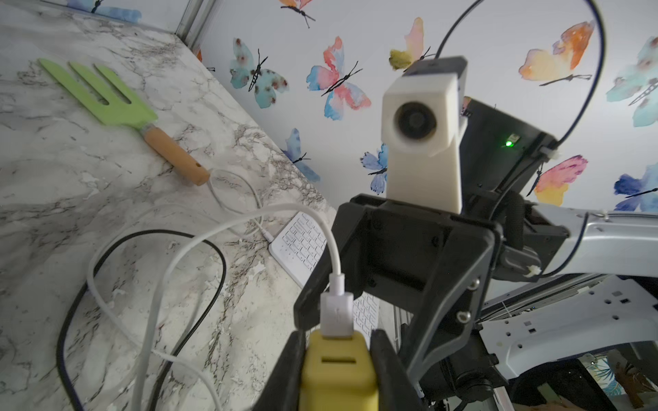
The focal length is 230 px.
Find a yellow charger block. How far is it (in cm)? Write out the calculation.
Pixel: (339, 377)
Endpoints: (302, 370), (374, 370)
Size in the image = 374 − 302 = 72 px
True size ≈ 2.2 cm
Depth = focal length × true size / size in the image = 230 × 2.2 / 72 = 7.0 cm
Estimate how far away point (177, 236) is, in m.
0.257
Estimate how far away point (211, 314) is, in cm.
24.0
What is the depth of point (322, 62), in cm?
53.0
